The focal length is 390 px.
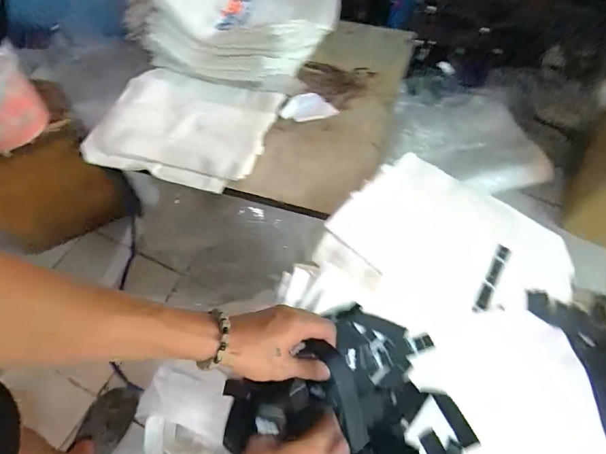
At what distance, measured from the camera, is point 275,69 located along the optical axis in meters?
1.064

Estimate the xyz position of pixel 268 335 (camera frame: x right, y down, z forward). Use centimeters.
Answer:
(-3.3, 10.5, 37.9)

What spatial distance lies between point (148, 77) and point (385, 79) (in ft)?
2.240

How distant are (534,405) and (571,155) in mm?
970

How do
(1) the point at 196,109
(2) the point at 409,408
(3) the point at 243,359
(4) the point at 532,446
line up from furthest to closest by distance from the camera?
(1) the point at 196,109 > (4) the point at 532,446 > (2) the point at 409,408 > (3) the point at 243,359

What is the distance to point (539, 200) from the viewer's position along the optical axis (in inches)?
52.43

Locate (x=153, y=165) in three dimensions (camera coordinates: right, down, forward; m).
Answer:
(-0.364, -0.150, 0.952)

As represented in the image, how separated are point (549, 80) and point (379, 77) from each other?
730mm

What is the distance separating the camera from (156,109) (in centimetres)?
106.2

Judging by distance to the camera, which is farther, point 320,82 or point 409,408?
point 320,82

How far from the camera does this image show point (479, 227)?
0.847 meters

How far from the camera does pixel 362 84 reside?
114.6 centimetres

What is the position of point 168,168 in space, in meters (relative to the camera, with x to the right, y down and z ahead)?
(-0.329, -0.142, 0.955)

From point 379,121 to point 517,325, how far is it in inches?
23.56

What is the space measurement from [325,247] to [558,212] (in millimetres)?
962

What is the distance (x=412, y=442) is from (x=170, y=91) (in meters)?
1.020

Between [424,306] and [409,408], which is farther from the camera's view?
[424,306]

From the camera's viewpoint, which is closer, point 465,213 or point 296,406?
point 296,406

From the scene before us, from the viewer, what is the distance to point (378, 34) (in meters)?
1.199

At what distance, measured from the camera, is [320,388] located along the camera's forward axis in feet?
1.542

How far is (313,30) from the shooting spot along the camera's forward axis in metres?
1.022

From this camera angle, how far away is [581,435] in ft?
2.028

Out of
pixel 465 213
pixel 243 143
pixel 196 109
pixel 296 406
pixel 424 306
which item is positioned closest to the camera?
pixel 296 406
